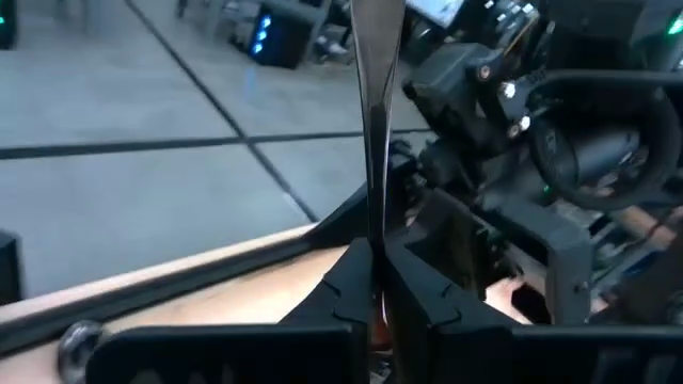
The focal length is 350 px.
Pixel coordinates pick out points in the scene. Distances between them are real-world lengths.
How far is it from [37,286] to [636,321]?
4.976 feet

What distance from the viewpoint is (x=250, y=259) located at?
0.40 m

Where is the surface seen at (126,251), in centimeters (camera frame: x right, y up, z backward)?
(-81.1, -20.7, -127.3)

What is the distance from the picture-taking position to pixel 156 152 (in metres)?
1.74

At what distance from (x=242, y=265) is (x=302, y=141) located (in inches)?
83.88

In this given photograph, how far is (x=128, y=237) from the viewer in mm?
1318

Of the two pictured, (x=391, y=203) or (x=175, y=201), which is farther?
(x=175, y=201)

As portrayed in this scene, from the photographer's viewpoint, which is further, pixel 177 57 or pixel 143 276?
pixel 177 57

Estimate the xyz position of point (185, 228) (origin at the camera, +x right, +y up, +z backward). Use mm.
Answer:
(-677, -141, -1459)

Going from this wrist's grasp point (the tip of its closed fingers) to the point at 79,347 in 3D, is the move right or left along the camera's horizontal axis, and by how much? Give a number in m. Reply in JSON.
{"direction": "left", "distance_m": 0.212}

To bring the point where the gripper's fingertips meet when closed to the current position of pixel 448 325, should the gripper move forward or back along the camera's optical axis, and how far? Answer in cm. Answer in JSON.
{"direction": "back", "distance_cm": 5.2}

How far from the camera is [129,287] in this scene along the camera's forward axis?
1.033 feet

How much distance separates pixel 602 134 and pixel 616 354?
0.689 feet

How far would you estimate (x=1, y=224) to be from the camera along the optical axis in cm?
115.6

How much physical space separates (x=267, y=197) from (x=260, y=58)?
1.86m

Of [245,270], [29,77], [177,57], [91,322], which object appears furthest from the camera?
[177,57]

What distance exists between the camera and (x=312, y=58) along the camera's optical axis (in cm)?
384.4

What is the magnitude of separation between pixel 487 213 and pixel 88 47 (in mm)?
2814

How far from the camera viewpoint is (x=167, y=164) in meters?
1.70

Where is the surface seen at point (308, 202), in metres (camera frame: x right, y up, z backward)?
(-0.205, -0.038, -1.966)

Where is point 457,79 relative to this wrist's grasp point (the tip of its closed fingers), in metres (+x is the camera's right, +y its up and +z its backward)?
(0.044, 0.075, -0.057)

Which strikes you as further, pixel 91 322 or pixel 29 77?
pixel 29 77

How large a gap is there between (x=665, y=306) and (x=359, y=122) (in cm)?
283.9

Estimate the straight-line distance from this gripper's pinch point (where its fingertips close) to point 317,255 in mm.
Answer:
371

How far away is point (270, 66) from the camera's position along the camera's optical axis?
327.3 cm

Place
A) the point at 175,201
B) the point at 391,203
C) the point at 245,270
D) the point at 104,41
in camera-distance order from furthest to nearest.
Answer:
1. the point at 104,41
2. the point at 175,201
3. the point at 245,270
4. the point at 391,203

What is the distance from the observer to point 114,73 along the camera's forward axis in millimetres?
2099
